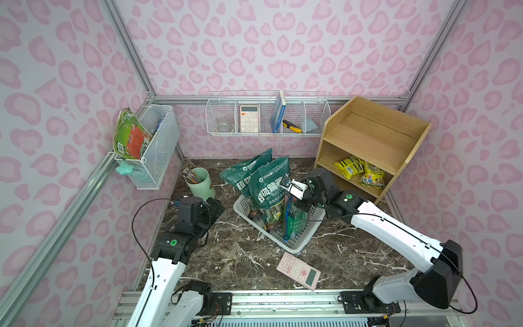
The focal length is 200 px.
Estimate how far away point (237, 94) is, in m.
0.973
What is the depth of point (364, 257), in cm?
86.0
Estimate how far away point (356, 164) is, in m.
0.906
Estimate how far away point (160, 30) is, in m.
0.776
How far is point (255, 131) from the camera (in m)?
0.972
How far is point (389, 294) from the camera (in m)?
0.587
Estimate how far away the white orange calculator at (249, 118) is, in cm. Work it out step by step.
Opposite edges: (249, 105), (249, 132)
Actual size ≈ 13.0 cm
Size in pixels = 132 − 105 = 27 px
Depth = focal length × actual size / size in pixels = 200 × 13.0 / 27 = 96.3 cm
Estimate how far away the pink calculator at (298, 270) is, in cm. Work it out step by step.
Opposite edges: (280, 259), (317, 281)
Actual size ≈ 16.4 cm
Size in pixels = √((317 − 280)² + (281 − 259)²) = 43 px
Depth = focal length × actual size / size in pixels = 200 × 16.4 / 43 = 76.3 cm
